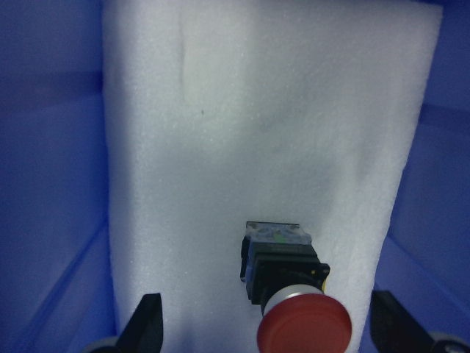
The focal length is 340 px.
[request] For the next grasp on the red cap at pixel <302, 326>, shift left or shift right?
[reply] right
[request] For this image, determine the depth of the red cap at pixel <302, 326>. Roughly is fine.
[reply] 5 inches
